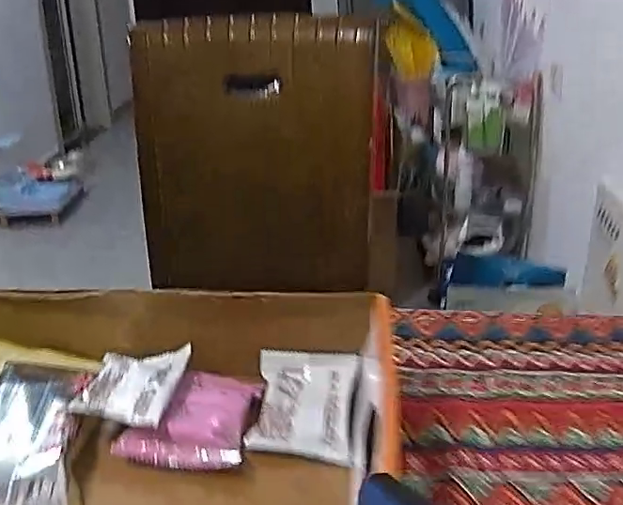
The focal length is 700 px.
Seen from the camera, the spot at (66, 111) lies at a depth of 348.4 cm.
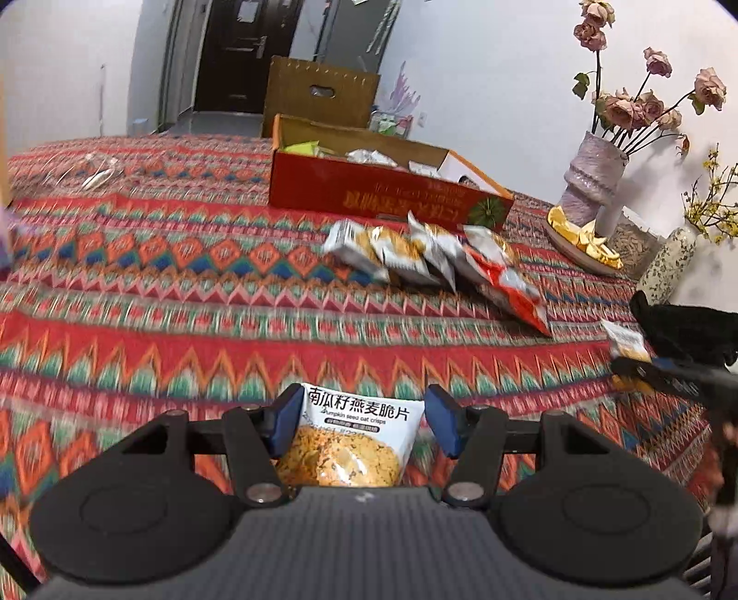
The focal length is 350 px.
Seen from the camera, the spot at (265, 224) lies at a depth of 33.2 cm.
